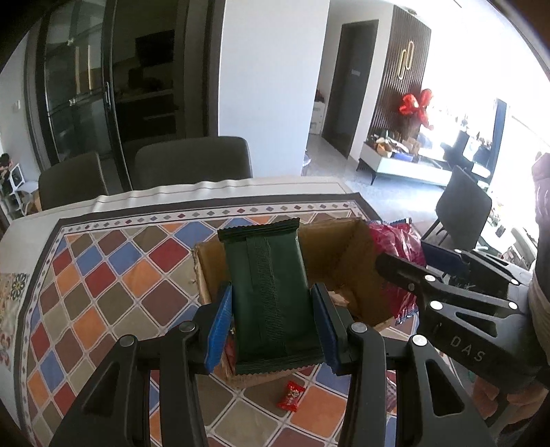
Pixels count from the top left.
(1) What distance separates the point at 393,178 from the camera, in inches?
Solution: 96.0 inches.
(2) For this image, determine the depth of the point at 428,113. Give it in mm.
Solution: 1754 millimetres.
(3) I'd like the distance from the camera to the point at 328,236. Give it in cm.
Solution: 28.3 centimetres.
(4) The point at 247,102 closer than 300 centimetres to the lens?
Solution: Yes.
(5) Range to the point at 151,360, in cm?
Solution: 6.0 centimetres.
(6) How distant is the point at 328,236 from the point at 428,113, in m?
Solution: 2.797 metres.
